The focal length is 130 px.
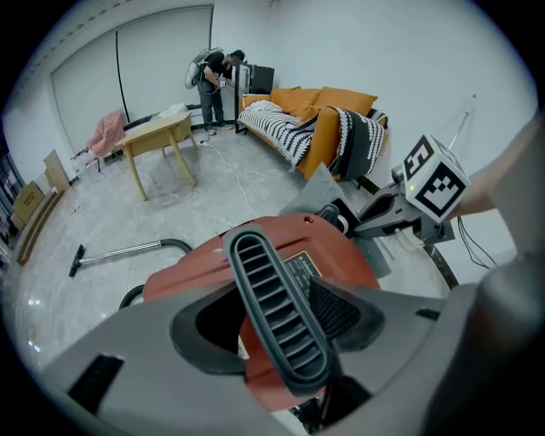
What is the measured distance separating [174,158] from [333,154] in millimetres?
1567

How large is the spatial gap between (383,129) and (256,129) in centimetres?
107.3

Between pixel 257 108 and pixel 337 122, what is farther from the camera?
pixel 257 108

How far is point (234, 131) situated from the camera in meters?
1.846

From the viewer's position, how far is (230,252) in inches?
3.29

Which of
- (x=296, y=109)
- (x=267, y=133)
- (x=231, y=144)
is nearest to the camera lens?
(x=267, y=133)

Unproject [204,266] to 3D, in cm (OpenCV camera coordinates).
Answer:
(-6.9, 4.9, 11.3)

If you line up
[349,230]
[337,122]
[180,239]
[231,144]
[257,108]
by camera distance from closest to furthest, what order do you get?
1. [349,230]
2. [337,122]
3. [180,239]
4. [257,108]
5. [231,144]

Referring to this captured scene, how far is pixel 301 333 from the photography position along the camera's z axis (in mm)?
57

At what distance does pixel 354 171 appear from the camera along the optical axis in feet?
2.217

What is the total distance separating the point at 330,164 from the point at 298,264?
0.687m

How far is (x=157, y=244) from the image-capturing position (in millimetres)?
515

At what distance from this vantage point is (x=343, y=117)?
0.451 metres

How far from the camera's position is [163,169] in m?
1.017

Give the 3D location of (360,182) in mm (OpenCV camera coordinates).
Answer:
(777, -320, 1035)

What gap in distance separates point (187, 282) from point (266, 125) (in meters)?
1.162

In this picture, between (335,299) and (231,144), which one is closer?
(335,299)

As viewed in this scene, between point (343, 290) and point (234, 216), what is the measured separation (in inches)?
27.76

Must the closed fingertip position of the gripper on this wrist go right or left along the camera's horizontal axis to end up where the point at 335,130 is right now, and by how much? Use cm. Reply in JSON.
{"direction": "right", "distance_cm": 26.3}

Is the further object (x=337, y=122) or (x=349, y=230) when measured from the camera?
(x=337, y=122)

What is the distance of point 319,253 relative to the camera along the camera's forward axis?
0.416 feet

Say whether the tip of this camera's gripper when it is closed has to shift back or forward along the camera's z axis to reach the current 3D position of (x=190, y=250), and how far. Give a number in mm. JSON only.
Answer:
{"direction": "forward", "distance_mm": 408}

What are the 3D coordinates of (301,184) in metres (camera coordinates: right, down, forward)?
(0.199, -0.260, 0.977)

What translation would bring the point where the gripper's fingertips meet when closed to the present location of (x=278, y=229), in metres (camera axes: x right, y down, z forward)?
(-0.004, -0.040, 0.033)

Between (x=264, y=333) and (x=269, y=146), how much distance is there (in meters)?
1.700

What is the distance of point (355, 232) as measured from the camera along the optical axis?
215mm

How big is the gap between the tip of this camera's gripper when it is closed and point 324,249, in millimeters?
51
